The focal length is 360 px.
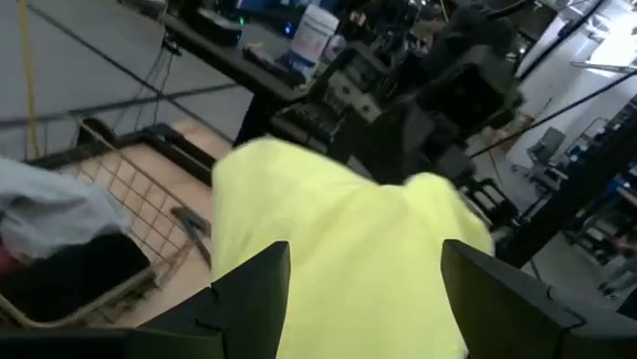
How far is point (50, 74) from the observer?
7.576ft

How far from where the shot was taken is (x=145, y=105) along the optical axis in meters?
2.510

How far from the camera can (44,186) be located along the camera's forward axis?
1.346ft

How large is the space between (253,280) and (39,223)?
0.444 meters

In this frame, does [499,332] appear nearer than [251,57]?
Yes

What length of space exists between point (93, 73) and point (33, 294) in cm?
268.7

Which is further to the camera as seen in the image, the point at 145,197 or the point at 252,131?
the point at 252,131

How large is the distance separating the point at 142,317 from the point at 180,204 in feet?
0.781

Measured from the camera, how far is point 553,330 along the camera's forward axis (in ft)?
0.190

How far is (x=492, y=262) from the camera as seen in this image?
8.5 centimetres

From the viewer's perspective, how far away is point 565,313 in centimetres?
6.0

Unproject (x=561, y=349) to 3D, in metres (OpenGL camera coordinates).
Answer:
(0.040, -0.028, -0.056)

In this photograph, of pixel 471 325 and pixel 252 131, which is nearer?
pixel 471 325

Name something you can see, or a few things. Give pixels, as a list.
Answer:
- cloth (350, 242)

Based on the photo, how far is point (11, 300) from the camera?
346 millimetres

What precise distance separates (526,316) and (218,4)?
1.164 metres

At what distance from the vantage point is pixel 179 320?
61 millimetres

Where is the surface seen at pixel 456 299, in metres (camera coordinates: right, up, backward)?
(0.037, -0.032, -0.093)
